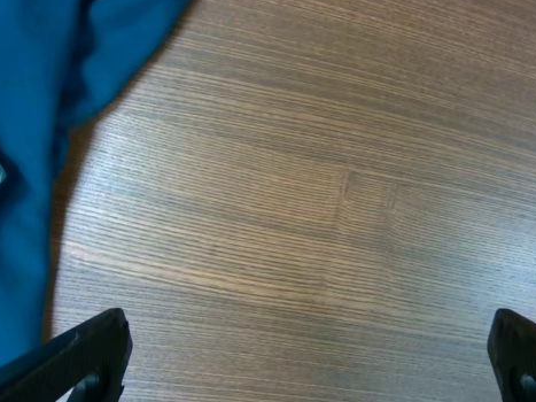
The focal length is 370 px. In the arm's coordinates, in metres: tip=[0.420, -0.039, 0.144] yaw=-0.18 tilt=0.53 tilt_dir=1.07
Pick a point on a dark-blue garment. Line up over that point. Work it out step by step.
Dark-blue garment: pixel (24, 161)
Going straight down, the gripper lands at: (269, 256)
Error right in the image ≈ -0.136 m
Error up in the image ≈ 0.057 m
Image right, in the arm's axes = (cos(yaw), sin(yaw)) = (cos(-0.18), sin(-0.18)) = (0.984, -0.179)
Image up, in the arm's axes = (-sin(yaw), cos(yaw)) = (0.179, 0.984)
Move = error right · image right + error up · image up = -0.136 · (0.984, -0.179) + 0.057 · (0.179, 0.984) = (-0.124, 0.080) m
Target = tip + move = (0.420, -0.039) + (-0.124, 0.080) = (0.296, 0.041) m
Length of the move = √((-0.124)² + 0.080²) = 0.148 m
Lined up already (within 0.02 m)? 0.148 ≥ 0.02, so no
